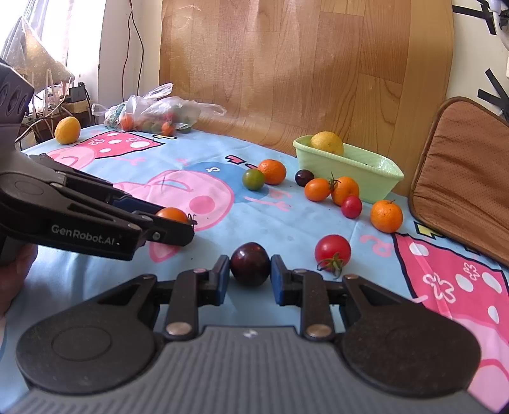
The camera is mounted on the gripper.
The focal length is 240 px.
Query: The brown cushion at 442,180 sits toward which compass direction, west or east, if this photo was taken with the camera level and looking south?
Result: West
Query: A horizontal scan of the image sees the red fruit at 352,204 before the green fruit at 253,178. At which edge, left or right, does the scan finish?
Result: Left
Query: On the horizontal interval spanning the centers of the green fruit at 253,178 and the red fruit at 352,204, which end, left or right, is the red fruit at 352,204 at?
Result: Right
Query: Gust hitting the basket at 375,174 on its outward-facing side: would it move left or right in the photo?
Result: Left
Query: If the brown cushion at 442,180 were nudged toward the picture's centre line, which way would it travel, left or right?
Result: Left
